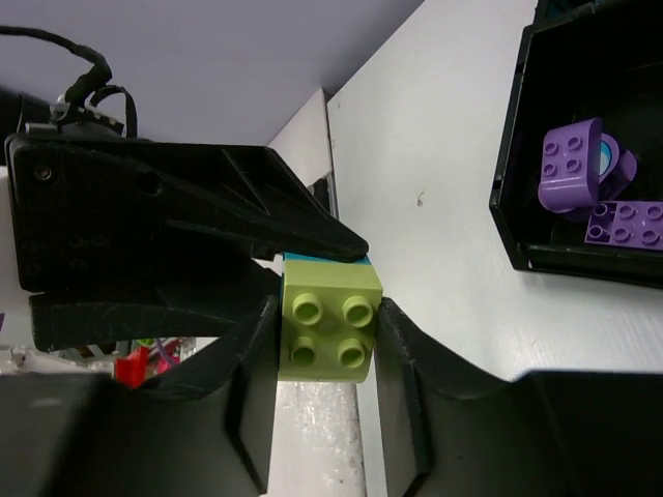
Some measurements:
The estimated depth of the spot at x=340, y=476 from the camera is 45.2 cm.
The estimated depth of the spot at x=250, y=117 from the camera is 76.9 cm.
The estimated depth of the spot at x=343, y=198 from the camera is 58.7 cm.
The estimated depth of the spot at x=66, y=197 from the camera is 14.3 cm.
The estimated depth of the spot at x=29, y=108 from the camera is 20.8 cm.
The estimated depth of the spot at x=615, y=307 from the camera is 28.5 cm.
